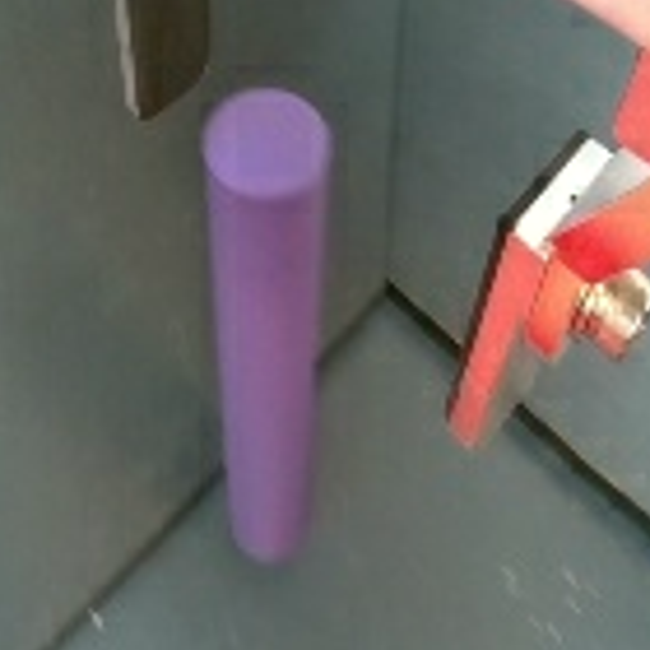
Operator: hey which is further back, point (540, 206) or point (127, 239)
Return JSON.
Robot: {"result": "point (127, 239)"}
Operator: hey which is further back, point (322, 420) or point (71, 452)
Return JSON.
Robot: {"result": "point (322, 420)"}
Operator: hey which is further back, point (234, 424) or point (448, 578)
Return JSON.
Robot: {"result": "point (448, 578)"}
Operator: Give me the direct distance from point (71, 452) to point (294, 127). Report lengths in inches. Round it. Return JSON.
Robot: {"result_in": 5}
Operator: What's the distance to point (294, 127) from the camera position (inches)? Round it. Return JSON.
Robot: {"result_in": 8}
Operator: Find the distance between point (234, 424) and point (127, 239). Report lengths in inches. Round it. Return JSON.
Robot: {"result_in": 3}
